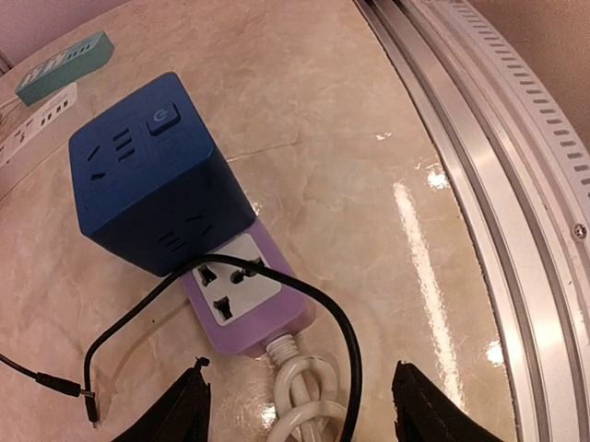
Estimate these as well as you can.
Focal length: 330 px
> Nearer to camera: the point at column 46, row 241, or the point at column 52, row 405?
point at column 52, row 405
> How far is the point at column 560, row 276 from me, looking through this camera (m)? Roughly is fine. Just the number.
0.14
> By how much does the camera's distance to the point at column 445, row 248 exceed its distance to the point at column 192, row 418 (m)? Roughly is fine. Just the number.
0.09
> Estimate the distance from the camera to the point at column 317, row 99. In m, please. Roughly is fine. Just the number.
0.23
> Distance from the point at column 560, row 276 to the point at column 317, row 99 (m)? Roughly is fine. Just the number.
0.20
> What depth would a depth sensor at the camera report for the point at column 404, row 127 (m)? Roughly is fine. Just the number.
0.21
